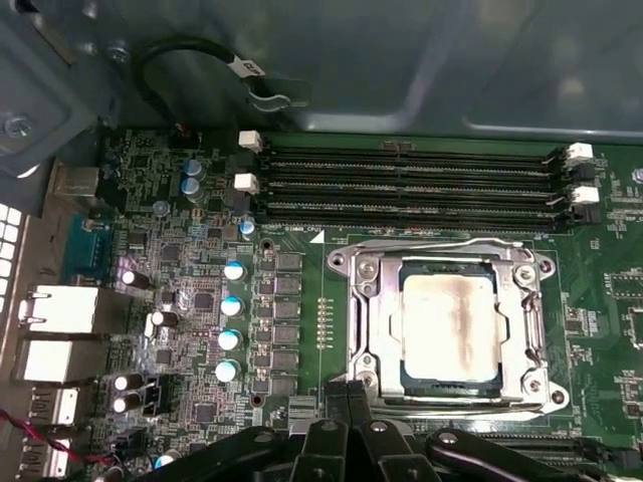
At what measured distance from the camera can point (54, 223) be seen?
0.518ft

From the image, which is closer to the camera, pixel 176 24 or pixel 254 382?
pixel 176 24

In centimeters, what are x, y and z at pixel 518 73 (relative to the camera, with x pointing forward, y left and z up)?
(15.1, -7.6, 6.6)

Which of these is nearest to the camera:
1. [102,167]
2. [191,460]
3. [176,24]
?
[191,460]

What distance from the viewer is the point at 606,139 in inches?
7.59

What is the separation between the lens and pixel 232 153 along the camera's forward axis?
0.624 feet

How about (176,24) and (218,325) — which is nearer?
(176,24)

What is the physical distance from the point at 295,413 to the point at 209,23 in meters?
0.149

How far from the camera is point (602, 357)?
0.171 m

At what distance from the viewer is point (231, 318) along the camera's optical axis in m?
0.172

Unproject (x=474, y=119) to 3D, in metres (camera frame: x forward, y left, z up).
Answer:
(0.183, -0.072, 0.058)

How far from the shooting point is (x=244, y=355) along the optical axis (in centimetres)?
16.9

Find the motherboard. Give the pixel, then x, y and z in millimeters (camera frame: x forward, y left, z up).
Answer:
(201, 261), at (178, 53, -7)

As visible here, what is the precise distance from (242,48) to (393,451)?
138mm

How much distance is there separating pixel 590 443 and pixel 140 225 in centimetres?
21.1

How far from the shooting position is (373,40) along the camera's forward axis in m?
0.138

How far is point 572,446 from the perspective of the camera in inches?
6.29

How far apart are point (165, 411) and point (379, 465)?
0.108 metres

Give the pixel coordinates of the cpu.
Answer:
(450, 330)
